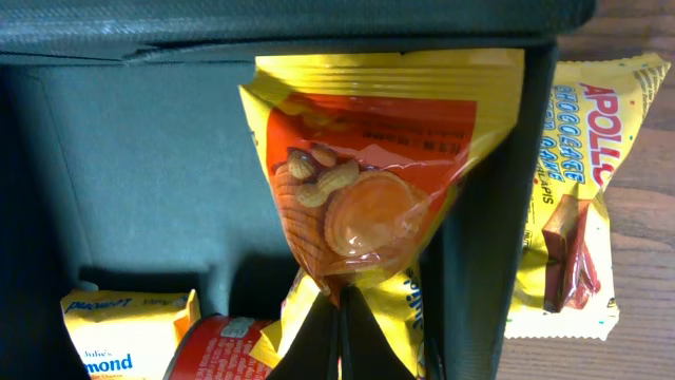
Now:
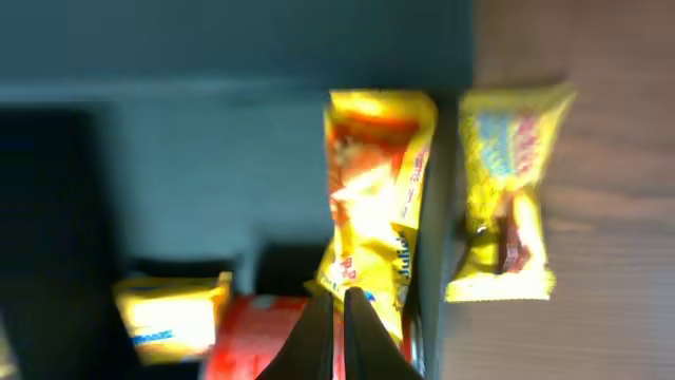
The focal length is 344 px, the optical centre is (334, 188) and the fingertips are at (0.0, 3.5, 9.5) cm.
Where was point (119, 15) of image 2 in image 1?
out of view
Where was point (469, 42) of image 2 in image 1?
out of view
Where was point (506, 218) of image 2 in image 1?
[572, 236]
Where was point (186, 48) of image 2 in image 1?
out of view
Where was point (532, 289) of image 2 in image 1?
[593, 330]
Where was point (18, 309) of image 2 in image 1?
out of view
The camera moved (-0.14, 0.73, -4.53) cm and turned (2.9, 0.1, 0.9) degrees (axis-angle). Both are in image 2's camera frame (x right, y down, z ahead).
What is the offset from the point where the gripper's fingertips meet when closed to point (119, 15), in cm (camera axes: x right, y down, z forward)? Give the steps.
In image 1: out of view, so can't triangulate
Estimated depth ≈ 11.3 cm
Right of the camera ≈ -7.2 cm
Down from the camera ≈ -5.8 cm
Offset = (right, down, depth) − fingertips = (-7.2, -5.8, 11.3) − (0.0, 3.5, 9.5) = (-7.2, -9.3, 1.8) cm
Is that point where the fingertips would close? no
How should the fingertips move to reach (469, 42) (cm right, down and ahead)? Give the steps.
In image 1: out of view, so can't triangulate
Estimated depth ≈ 9.8 cm
Right of the camera = (x − centre x) × depth / focal length = (469 − 334) × 9.8 / 344 = 3.8 cm
Down from the camera = (y − centre y) × depth / focal length = (42 − 188) × 9.8 / 344 = -4.2 cm
Offset = (right, down, depth) − fingertips = (3.8, -4.2, 9.8) − (0.0, 3.5, 9.5) = (3.8, -7.7, 0.3) cm
Is that point where the fingertips would close? no
